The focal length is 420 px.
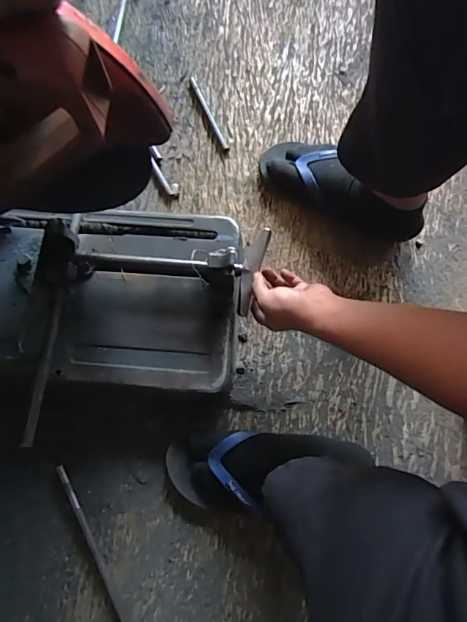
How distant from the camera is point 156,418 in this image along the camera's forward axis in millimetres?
599

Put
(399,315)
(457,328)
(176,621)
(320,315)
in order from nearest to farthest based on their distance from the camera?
(457,328) → (399,315) → (320,315) → (176,621)

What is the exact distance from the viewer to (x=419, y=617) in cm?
18.0

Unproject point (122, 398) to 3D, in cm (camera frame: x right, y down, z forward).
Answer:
(-15.8, 12.4, 59.3)

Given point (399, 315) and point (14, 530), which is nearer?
point (399, 315)

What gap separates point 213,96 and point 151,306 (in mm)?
406

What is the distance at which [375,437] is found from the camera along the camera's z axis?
1.955 feet

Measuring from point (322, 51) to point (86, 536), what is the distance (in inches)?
34.30

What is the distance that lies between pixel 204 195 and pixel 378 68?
352 millimetres

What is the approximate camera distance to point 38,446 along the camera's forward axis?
567 mm

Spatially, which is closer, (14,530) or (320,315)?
(320,315)

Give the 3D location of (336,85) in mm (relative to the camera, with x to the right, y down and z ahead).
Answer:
(182, -398, 736)

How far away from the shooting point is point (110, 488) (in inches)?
22.85

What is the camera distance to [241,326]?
0.633 meters

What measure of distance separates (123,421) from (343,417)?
0.316m

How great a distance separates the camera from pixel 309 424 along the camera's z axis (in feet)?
1.970

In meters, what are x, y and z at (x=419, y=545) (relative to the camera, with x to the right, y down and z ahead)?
(0.097, 0.122, 0.217)

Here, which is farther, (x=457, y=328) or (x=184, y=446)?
(x=184, y=446)

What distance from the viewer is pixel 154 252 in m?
0.567

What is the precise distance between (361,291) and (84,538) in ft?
1.745

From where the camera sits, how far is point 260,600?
0.547 meters

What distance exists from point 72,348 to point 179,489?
0.780 feet

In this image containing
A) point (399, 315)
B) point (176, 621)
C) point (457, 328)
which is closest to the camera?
point (457, 328)
